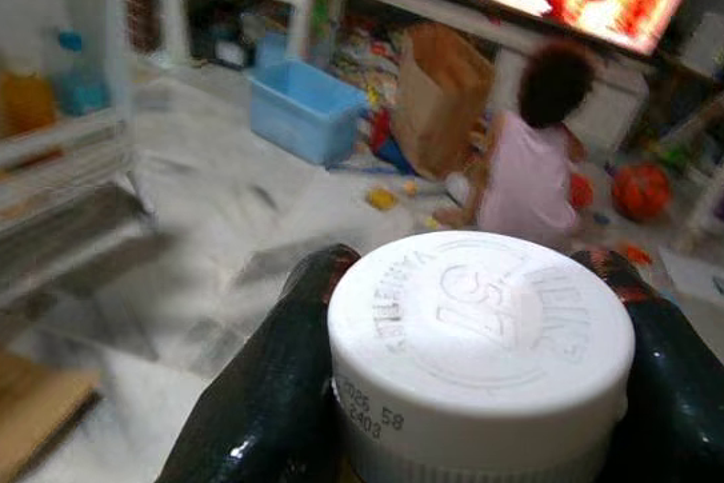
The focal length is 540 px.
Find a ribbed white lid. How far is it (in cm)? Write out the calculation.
Pixel: (480, 358)
Edge pixels: (332, 358), (626, 402)
Span in the image = sqrt((626 - 332)^2 + (402 - 358)^2) = 297 px
True span: about 3.4 cm
Depth = focal length * true span / span in the image = 540 * 3.4 / 297 = 6.2 cm
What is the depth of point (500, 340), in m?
0.06
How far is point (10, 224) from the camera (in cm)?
80.1
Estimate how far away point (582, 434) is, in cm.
5.9
